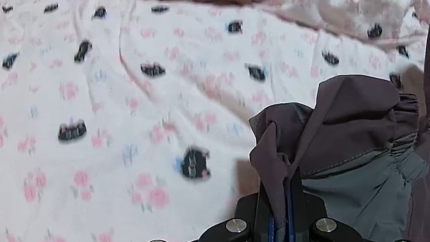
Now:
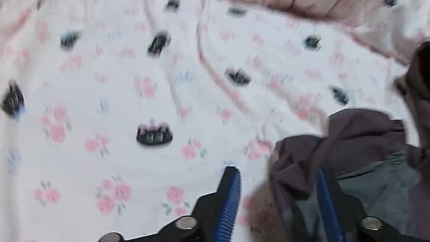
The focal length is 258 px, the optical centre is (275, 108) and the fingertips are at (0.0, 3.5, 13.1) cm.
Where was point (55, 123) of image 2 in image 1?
out of view
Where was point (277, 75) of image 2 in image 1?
[188, 62]
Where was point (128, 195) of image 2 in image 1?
[45, 183]
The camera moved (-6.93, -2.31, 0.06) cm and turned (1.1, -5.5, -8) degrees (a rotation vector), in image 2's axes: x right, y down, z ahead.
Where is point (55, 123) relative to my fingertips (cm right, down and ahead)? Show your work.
Same point in image 1: out of view, so can't triangulate
Estimated depth ≈ 15.2 cm
Right of the camera ≈ -17.9 cm
Down from the camera ≈ 1.2 cm
Offset = (right, down, depth) − fingertips = (-17.9, 1.2, 15.2) − (0.0, 3.5, 13.1) = (-17.9, -2.3, 2.1) cm
Between the fingers? no
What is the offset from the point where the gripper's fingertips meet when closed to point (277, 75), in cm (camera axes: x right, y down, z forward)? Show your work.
Same point in image 1: (188, 62)
Lens distortion: small
With the camera's turn undone = (188, 62) rotated by (-1.1, 5.5, 8) degrees = (222, 59)
Disparity in x = 222 − 277 = -55 px
Pixels from centre = 222 − 275 = -53 px
Depth = (focal length × move right − pixels from centre × move ahead) ÷ disparity = (258 × (-6.93) − (-53) × 0.06) ÷ (-55) = (-1787.94 − (-3.18)) ÷ (-55) = -1784.76 ÷ (-55) = 32.5 cm
Right of the camera = (x − centre x) × depth ÷ focal length = (277 − 275) × 32.5 ÷ 258 = 0.3 cm
Down from the camera = (y − centre y) × depth ÷ focal length = (75 − 108) × 32.5 ÷ 258 = -4.2 cm
Offset = (right, down, depth) − fingertips = (0.3, -4.2, 32.5) − (0.0, 3.5, 13.1) = (0.3, -7.7, 19.4) cm
Between the fingers? no
